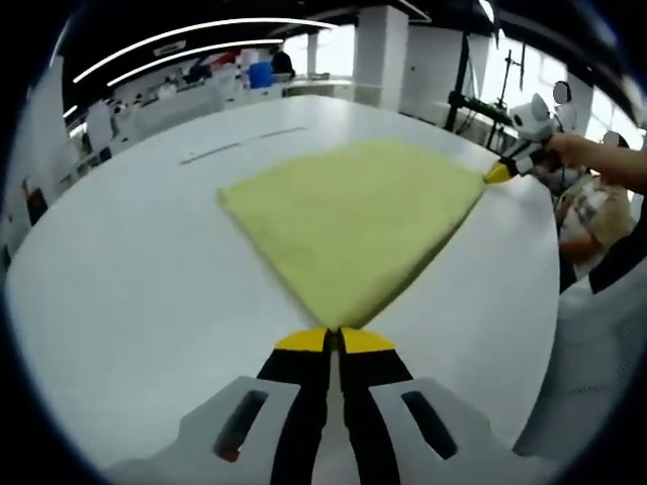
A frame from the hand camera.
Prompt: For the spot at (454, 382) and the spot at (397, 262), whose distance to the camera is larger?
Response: the spot at (397, 262)

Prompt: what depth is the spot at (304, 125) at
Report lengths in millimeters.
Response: ~460 millimeters

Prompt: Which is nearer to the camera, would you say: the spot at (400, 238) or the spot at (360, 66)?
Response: the spot at (400, 238)

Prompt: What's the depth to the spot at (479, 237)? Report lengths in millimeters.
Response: ~204 millimeters

